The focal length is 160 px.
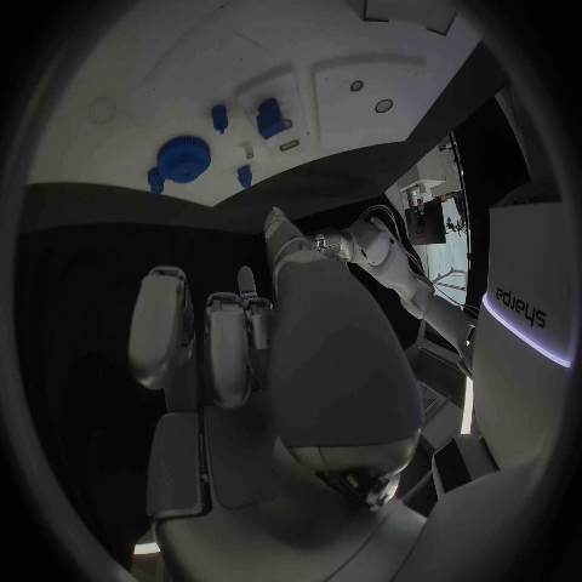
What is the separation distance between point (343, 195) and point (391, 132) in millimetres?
334

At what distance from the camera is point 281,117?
11.0 cm

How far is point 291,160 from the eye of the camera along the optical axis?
0.236m

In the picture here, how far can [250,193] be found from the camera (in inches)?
12.52

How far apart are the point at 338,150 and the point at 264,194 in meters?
0.185

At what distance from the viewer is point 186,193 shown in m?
0.218

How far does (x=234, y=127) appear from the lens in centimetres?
13.5

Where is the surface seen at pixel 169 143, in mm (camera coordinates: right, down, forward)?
(-120, -119, 113)

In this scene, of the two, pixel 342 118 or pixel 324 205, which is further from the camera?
pixel 324 205

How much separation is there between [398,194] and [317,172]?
1449mm

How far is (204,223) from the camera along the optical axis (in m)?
0.393

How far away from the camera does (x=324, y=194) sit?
45.1 centimetres

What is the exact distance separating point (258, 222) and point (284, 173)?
0.317 meters

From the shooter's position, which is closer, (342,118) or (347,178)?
(342,118)

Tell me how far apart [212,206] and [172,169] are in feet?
0.619

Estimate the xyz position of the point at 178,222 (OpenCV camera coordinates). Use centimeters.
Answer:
(-25.1, -12.4, 31.3)

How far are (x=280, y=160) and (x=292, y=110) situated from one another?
0.107m

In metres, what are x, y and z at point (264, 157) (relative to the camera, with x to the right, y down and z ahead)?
(-0.033, -0.155, 0.206)

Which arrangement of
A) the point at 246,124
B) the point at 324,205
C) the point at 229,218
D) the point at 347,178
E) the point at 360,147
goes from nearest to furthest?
the point at 246,124, the point at 360,147, the point at 347,178, the point at 229,218, the point at 324,205

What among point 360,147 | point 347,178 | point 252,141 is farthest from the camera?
point 347,178

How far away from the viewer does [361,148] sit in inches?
8.82

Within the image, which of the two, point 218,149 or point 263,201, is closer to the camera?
point 218,149

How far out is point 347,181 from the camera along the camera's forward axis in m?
0.373
